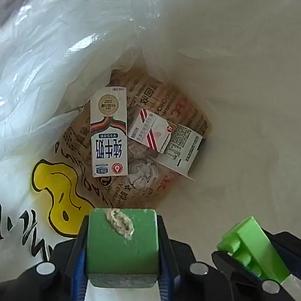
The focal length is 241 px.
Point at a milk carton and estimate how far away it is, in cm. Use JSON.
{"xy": [108, 134], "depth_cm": 31.7}
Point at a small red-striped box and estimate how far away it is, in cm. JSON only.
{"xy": [163, 136], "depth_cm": 32.5}
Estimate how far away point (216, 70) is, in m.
0.20
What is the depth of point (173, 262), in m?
0.08
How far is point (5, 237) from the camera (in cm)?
13.0
